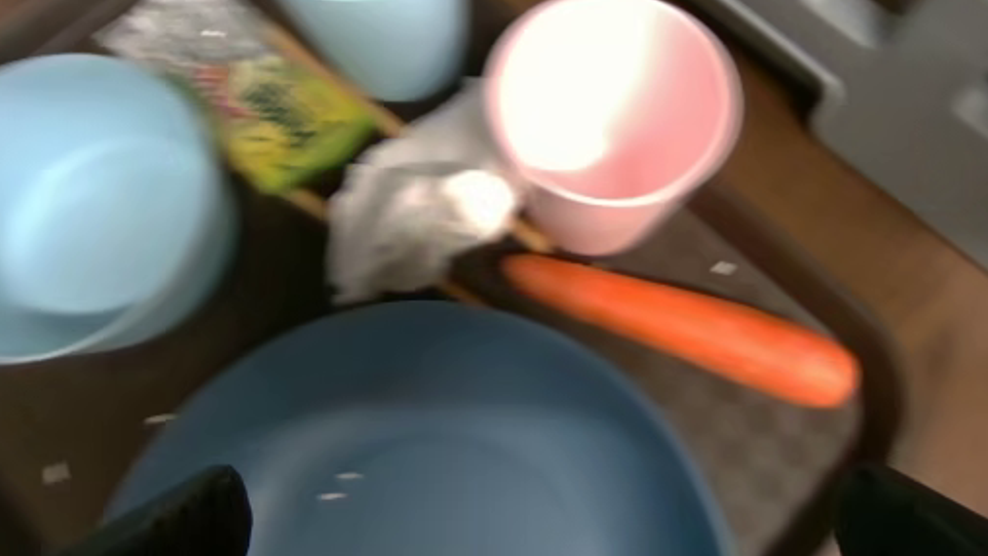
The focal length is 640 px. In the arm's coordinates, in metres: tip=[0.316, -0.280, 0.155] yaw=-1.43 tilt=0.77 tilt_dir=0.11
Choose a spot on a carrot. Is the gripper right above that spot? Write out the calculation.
Carrot: at (741, 342)
Going straight down, the gripper lands at: (529, 484)
Offset right in the image ≈ 0.078 m
Offset up in the image ≈ 0.051 m
Image right, in the arm's axes = (cos(yaw), sin(yaw)) = (cos(-1.43), sin(-1.43)) = (0.140, -0.990)
Image up, in the arm's axes = (-sin(yaw), cos(yaw)) = (0.990, 0.140)
Move = offset right · image right + offset up · image up = 0.078 · (0.140, -0.990) + 0.051 · (0.990, 0.140) = (0.061, -0.070) m
Target = tip + move = (0.316, -0.280) + (0.061, -0.070) = (0.377, -0.350) m
Distance to move = √(0.061² + (-0.070)²) = 0.093 m
Lined up (within 0.02 m)? 0.093 ≥ 0.02, so no
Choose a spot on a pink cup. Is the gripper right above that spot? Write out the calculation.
Pink cup: at (614, 94)
Going straight down, the gripper lands at: (529, 484)
Offset right in the image ≈ 0.030 m
Offset up in the image ≈ 0.137 m
Image right, in the arm's axes = (cos(yaw), sin(yaw)) = (cos(-1.43), sin(-1.43)) = (0.140, -0.990)
Image up, in the arm's axes = (-sin(yaw), cos(yaw)) = (0.990, 0.140)
Move = offset right · image right + offset up · image up = 0.030 · (0.140, -0.990) + 0.137 · (0.990, 0.140) = (0.140, -0.011) m
Target = tip + move = (0.316, -0.280) + (0.140, -0.011) = (0.456, -0.291) m
Distance to move = √(0.140² + (-0.011)²) = 0.140 m
Lined up (within 0.02 m)? 0.140 ≥ 0.02, so no
